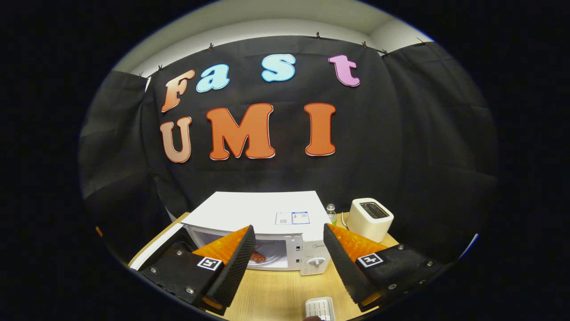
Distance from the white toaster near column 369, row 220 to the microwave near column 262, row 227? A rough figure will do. 15 inches
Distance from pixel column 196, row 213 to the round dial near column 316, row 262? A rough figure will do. 16 inches
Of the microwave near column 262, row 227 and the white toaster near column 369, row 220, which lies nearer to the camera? The microwave
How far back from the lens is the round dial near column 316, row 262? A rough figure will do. 11 inches
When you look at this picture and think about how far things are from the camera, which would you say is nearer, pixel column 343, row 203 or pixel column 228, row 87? Pixel column 228, row 87
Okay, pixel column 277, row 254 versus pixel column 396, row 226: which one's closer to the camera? Pixel column 277, row 254
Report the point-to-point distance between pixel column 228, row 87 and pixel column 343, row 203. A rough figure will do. 40 inches
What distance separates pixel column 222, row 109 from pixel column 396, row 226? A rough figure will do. 55 inches
